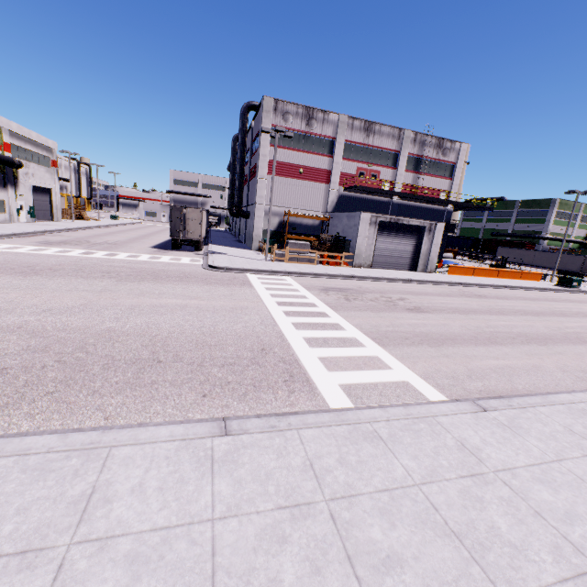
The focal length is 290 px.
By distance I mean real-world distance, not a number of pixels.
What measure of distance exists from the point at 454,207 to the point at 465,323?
96.3 ft

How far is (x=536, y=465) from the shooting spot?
447 centimetres

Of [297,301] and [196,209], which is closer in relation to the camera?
[297,301]

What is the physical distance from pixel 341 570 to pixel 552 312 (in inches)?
843

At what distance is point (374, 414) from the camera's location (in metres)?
5.26

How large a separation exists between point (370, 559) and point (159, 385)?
4.62m

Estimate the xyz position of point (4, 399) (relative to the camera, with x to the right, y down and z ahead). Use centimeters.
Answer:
(-493, 181, 500)

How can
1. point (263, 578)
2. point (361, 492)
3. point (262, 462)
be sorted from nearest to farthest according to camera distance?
point (263, 578)
point (361, 492)
point (262, 462)

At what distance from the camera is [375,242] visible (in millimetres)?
26688

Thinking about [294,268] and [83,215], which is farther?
[83,215]

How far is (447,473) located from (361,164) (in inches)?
1328

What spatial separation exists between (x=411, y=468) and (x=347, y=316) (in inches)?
318

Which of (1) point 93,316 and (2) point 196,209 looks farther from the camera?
(2) point 196,209

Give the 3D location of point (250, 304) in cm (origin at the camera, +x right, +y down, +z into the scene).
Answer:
(-178, 48, 1223)

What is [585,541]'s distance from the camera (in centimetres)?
336

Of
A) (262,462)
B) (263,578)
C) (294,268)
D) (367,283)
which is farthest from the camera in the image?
(294,268)

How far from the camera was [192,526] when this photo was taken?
3.05 m

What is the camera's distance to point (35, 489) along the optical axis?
325 cm

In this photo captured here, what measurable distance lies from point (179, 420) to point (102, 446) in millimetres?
1159

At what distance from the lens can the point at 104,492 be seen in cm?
331

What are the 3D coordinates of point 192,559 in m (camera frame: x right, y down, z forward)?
(-0.95, 2.50, 2.76)

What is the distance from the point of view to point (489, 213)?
78750 mm

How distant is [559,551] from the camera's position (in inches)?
127
